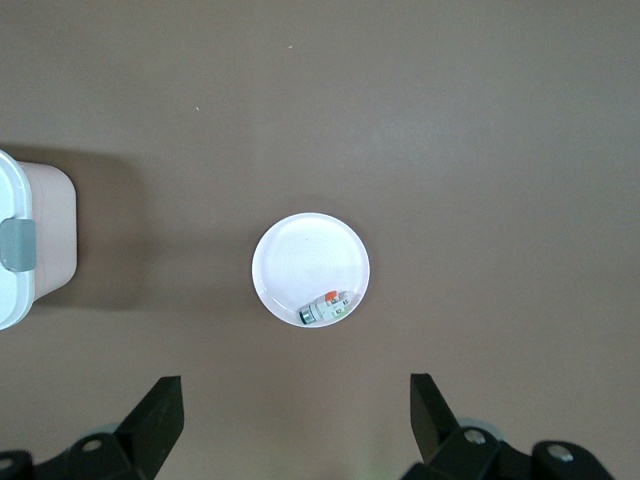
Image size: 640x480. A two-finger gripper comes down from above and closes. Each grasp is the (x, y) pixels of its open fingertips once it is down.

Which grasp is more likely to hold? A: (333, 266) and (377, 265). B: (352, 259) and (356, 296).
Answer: A

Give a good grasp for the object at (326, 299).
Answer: [[335, 274], [373, 282]]

